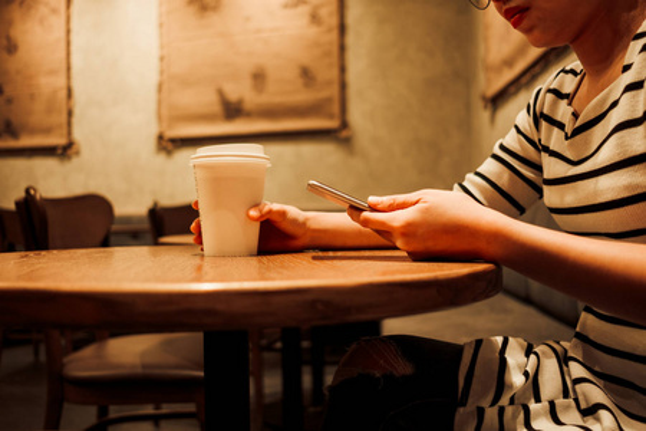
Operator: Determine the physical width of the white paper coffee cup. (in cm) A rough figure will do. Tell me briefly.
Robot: 8 centimeters wide.
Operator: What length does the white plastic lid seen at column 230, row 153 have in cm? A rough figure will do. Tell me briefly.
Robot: Around 9 centimeters, longest side.
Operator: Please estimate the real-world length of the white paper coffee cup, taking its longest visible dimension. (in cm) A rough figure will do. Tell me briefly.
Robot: Around 13 centimeters, longest side.
